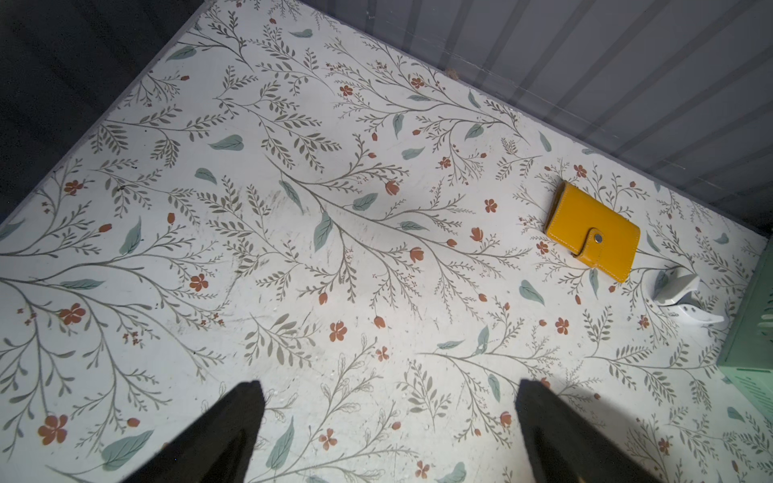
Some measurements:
Distance from the fingertips to the yellow wallet near (583, 225): 0.319 m.
